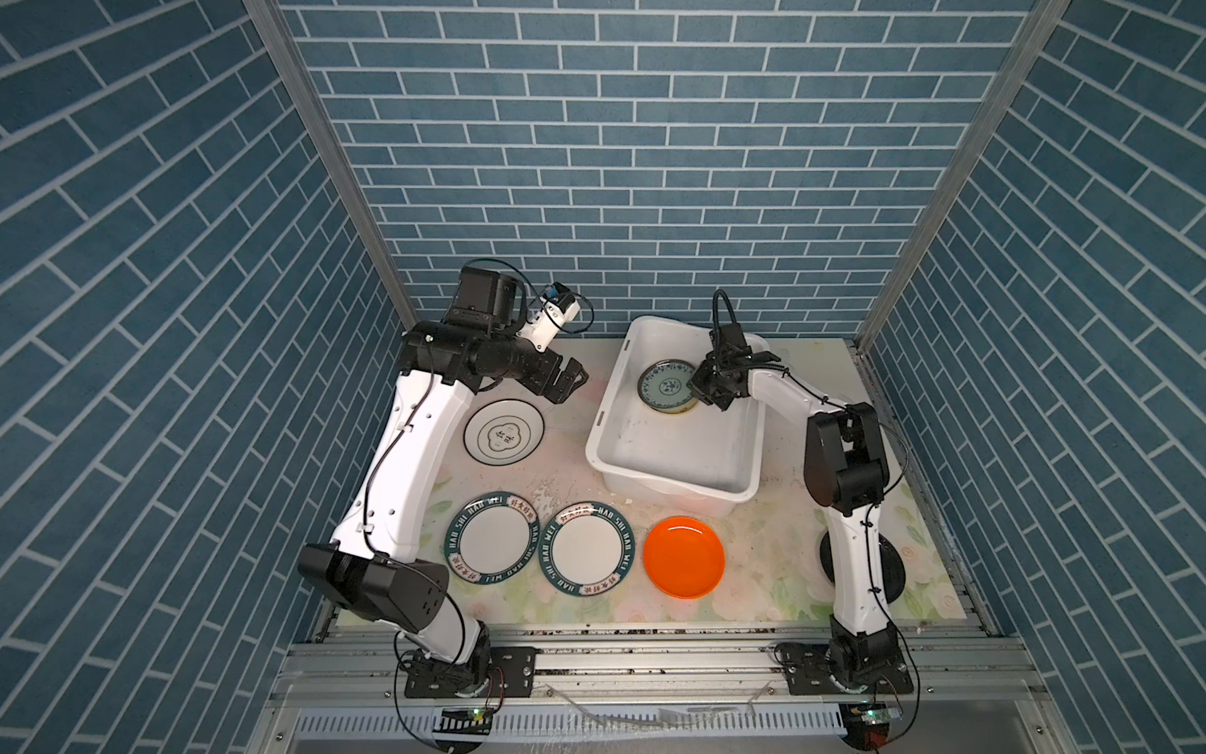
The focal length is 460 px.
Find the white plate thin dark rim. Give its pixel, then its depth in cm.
(505, 431), 104.8 cm
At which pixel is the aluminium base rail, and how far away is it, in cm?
(593, 683), 74.2 cm
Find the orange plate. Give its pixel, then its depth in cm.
(683, 555), 87.0 cm
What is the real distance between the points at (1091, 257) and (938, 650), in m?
0.659
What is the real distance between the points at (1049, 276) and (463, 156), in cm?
103.3
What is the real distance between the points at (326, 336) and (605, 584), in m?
0.696
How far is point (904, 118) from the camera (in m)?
0.852
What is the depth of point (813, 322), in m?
1.232
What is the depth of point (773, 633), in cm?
81.9
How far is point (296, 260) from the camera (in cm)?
78.8
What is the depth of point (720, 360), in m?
0.849
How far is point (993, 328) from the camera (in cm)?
83.4
